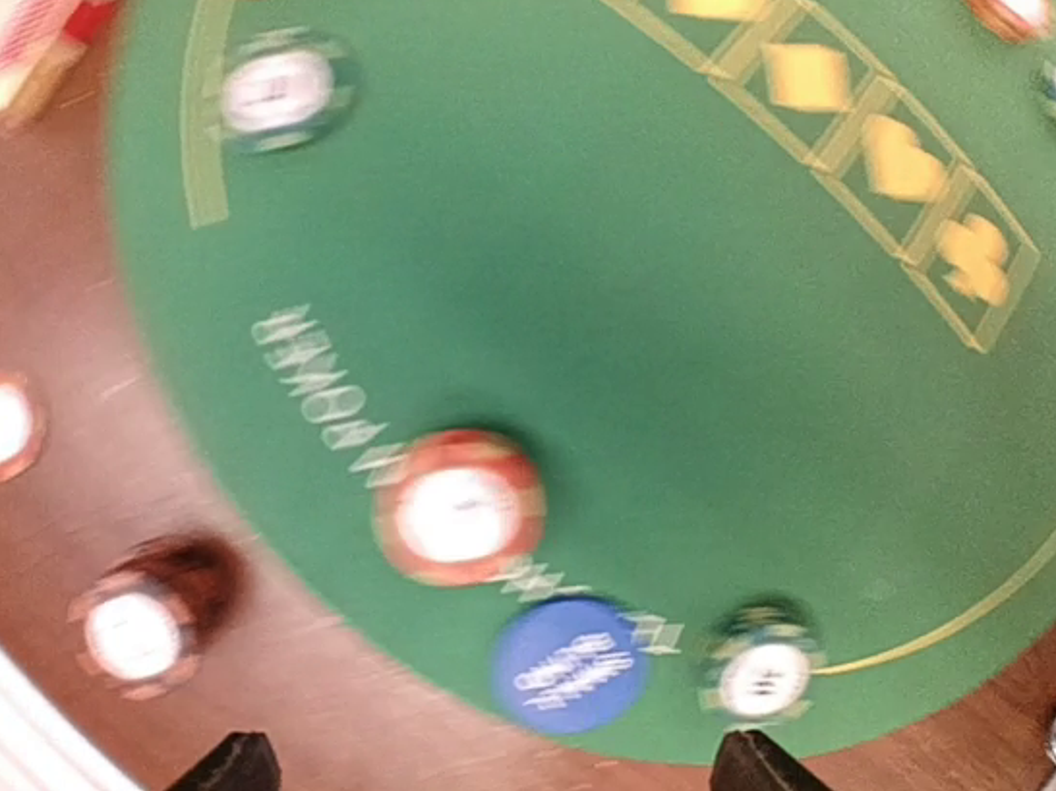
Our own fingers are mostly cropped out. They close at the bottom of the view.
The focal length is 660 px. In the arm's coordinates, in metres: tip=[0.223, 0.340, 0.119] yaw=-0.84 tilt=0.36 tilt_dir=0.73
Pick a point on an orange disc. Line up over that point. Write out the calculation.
Orange disc: pixel (461, 517)
Spot straight below the gripper: (494, 586)
Offset right in the picture ~ -0.008 m
Offset up in the picture ~ 0.026 m
Picture right, in the arm's axes = (cos(yaw), sin(yaw)) = (cos(-0.84), sin(-0.84)) = (0.667, -0.745)
Picture up, in the arm's axes = (-sin(yaw), cos(yaw)) = (0.745, 0.667)
Move = offset right * picture right + offset up * picture up = -0.008 * (0.667, -0.745) + 0.026 * (0.745, 0.667) = (0.014, 0.023) m
Goal = tip + move = (0.223, 0.340) + (0.014, 0.023) = (0.237, 0.363) m
Distance to move = sqrt(0.014**2 + 0.023**2) = 0.027 m
Lined up before moving (within 0.02 m)? 0.027 >= 0.02, so no
